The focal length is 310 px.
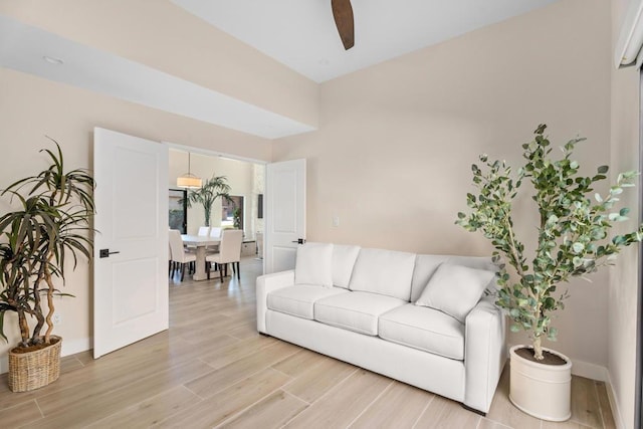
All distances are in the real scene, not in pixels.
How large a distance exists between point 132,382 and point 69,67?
2.55 m

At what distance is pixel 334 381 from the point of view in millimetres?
2408

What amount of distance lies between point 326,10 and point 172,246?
16.7 ft

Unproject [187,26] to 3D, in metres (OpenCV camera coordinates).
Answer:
(-1.20, -1.68, 2.74)

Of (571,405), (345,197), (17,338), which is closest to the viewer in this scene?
(571,405)

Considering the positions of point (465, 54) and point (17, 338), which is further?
point (465, 54)

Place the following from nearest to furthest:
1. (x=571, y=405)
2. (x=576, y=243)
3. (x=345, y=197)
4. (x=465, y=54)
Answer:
(x=576, y=243), (x=571, y=405), (x=465, y=54), (x=345, y=197)

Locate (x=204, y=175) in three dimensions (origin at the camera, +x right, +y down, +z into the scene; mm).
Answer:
(-3271, -1095, 8562)

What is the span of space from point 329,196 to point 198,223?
561 cm

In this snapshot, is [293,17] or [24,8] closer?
[24,8]

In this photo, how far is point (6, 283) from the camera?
2.28m

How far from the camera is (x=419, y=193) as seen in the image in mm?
3344

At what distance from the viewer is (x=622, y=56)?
5.16 ft

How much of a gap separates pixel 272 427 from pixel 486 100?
3.22m

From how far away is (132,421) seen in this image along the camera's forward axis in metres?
1.91

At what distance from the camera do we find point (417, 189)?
3.36m

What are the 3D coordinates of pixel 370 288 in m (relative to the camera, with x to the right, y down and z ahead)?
(0.49, 0.75, 3.09)

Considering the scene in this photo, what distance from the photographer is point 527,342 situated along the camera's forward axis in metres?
2.69

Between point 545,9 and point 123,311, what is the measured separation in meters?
4.76

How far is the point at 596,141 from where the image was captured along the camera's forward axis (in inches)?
95.8

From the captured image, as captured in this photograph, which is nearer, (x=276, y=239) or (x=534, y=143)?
(x=534, y=143)

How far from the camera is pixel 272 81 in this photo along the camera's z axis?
3.57m

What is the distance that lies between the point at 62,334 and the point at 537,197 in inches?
160
